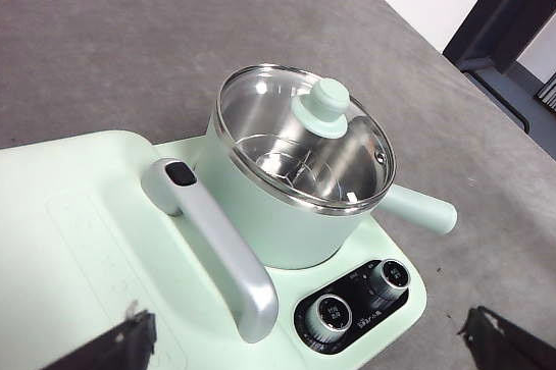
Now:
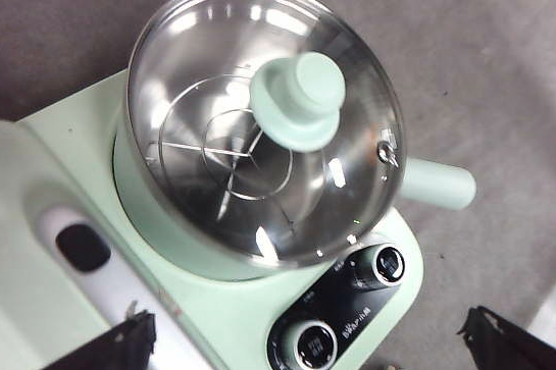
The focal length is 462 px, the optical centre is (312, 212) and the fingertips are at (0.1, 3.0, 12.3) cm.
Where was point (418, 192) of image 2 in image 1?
[404, 208]
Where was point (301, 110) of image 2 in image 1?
[323, 105]
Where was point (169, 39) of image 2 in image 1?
[241, 96]
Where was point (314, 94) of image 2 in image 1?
[331, 91]
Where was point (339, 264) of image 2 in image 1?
[353, 274]
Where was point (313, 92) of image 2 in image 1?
[330, 90]
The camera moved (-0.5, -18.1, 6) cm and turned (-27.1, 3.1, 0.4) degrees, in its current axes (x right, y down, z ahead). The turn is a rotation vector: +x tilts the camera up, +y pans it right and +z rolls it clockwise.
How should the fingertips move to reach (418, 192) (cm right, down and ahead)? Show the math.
Same point in image 1: (404, 208)
Lens distortion: small
Without the rotation = (404, 208) rotated by (27.1, -3.1, -0.4) degrees = (387, -29)
Disparity in y = -29 - 192 = -221 px
Pixels from centre = -29 - 212 = -241 px
Depth = (focal length × move down - pixels from centre × move ahead) / disparity = (462 × (-18.1) - (-241) × 6) / (-221) = (-8362.2 - (-1446)) / (-221) = -6916.2 / (-221) = 31.3 cm
Right of the camera = (x - centre x) × depth / focal length = (418 - 312) × 31.3 / 462 = 7.2 cm
Down from the camera = (y - centre y) × depth / focal length = (192 - 212) × 31.3 / 462 = -1.4 cm
From the fingertips = (right, down, depth) - fingertips = (7.2, -1.4, 31.3) - (0.1, 3.0, 12.3) = (7.1, -4.4, 19.0) cm
Is that point where the fingertips would close? no
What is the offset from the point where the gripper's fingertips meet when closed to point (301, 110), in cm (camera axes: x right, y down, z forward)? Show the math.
Same point in image 1: (323, 105)
Lens distortion: small
Without the rotation = (323, 105) rotated by (27.1, -3.1, -0.4) degrees = (295, -178)
Disparity in y = -178 - 110 = -288 px
Pixels from centre = -178 - 212 = -390 px
Depth = (focal length × move down - pixels from centre × move ahead) / disparity = (462 × (-18.1) - (-390) × 6) / (-288) = (-8362.2 - (-2340)) / (-288) = -6022.2 / (-288) = 20.9 cm
Right of the camera = (x - centre x) × depth / focal length = (301 - 312) × 20.9 / 462 = -0.5 cm
Down from the camera = (y - centre y) × depth / focal length = (110 - 212) × 20.9 / 462 = -4.6 cm
From the fingertips = (right, down, depth) - fingertips = (-0.5, -4.6, 20.9) - (0.1, 3.0, 12.3) = (-0.6, -7.6, 8.6) cm
Is that point where the fingertips would close? no
